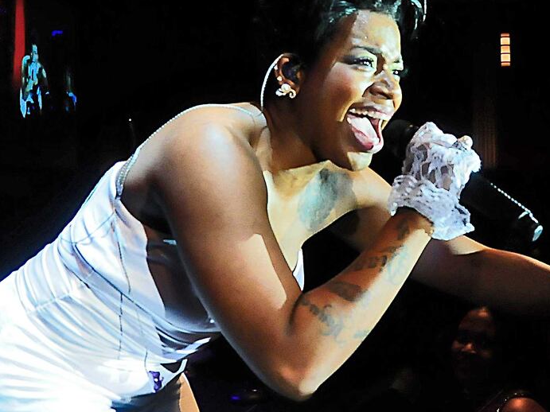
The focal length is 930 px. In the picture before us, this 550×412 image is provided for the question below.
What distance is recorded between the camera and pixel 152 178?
4.65 ft

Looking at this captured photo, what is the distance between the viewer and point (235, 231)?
131cm

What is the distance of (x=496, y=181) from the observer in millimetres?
6295

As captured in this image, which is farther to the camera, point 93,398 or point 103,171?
point 103,171

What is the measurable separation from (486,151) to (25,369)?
11455 mm

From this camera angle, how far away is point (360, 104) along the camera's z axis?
1.47 metres

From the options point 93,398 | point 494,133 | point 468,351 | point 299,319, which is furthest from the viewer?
point 494,133

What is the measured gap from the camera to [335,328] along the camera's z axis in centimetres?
129

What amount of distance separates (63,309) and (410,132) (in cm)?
64

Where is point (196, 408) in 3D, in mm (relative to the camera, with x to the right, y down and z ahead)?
(-147, 386, 1816)

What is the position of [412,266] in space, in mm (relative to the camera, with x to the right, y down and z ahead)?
(210, 92, 1413)

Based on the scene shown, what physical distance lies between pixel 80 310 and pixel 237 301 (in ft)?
1.13

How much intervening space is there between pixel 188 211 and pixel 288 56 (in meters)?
0.35

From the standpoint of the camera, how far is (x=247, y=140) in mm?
1477

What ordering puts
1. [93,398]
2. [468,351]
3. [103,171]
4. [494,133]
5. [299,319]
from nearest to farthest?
[299,319] → [93,398] → [468,351] → [103,171] → [494,133]

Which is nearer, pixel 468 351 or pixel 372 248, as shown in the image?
pixel 372 248

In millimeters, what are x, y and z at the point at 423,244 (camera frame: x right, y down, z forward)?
(225, 58, 1397)

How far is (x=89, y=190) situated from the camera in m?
7.96

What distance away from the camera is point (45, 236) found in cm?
740

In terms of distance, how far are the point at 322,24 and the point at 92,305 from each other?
1.88 feet

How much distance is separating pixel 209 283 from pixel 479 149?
11.8 m

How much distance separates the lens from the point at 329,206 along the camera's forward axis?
1776 millimetres

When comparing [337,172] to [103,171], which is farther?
[103,171]
